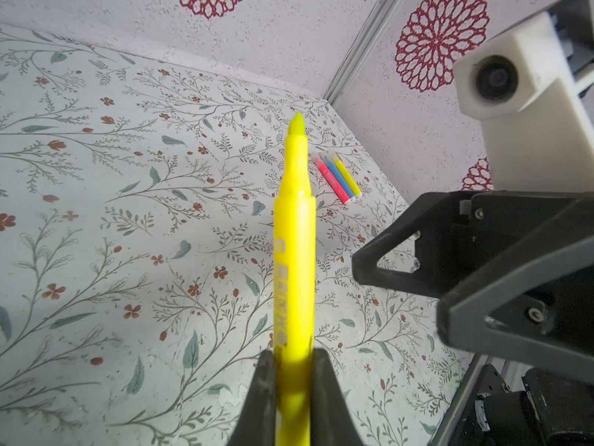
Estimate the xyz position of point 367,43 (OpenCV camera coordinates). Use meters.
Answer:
(0.204, -0.489, 0.722)

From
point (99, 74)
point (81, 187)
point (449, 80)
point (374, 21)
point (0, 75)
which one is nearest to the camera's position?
point (81, 187)

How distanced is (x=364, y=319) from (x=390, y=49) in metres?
0.690

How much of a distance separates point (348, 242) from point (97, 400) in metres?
0.367

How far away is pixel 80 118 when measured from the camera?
0.321 meters

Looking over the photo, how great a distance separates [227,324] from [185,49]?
545mm

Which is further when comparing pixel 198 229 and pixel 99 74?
pixel 99 74

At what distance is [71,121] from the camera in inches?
12.34

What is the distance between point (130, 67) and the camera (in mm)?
425

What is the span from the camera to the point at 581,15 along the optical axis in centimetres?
10.3

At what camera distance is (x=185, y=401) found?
0.715 ft

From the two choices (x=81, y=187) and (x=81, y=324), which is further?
(x=81, y=187)

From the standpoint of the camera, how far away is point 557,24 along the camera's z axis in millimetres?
102

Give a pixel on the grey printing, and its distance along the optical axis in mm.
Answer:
(280, 294), 87 mm

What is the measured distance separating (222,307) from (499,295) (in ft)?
0.826

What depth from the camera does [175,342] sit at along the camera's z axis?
23.8 centimetres

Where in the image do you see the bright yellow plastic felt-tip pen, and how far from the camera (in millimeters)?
(294, 239), 85 millimeters

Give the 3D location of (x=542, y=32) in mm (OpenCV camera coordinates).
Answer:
(100, -72, 101)

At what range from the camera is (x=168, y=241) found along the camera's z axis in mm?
289
